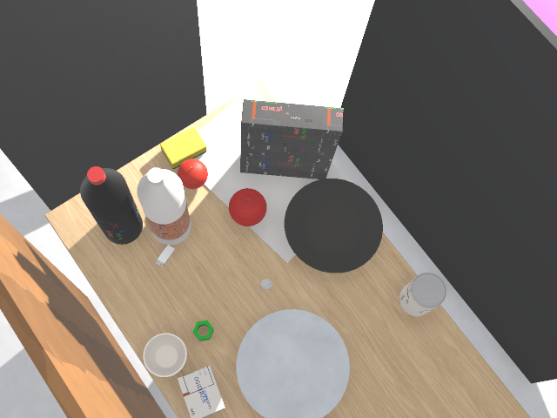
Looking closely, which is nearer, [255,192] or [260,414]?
[260,414]

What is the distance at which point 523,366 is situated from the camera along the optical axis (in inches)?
86.46

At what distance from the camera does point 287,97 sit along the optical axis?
2.507 metres

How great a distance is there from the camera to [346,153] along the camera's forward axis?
2.435 m

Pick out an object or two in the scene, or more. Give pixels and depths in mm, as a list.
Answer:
- box (201, 393): 1370 mm
- plate (292, 366): 1425 mm

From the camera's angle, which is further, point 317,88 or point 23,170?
point 317,88

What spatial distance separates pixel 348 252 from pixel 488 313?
2.928 feet

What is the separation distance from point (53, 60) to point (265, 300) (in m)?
0.748

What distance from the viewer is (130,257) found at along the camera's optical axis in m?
1.483

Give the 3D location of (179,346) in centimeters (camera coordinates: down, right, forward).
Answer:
(28.7, -20.7, 141.4)

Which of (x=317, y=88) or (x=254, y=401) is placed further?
(x=317, y=88)

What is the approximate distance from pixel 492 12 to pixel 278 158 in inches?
20.72

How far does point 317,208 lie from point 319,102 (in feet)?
3.442

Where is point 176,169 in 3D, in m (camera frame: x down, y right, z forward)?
(-0.091, -0.235, 1.555)

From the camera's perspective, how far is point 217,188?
5.062ft

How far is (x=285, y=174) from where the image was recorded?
1551 millimetres

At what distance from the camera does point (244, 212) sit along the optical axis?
1.453m

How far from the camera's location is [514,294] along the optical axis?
77.35 inches
